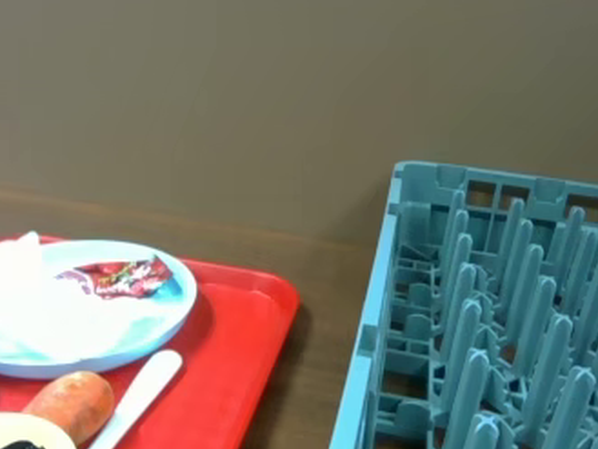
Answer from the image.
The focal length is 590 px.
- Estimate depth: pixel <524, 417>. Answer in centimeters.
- 35.7 cm.
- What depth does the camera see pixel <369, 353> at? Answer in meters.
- 0.275 m.
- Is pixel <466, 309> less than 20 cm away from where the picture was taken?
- No.
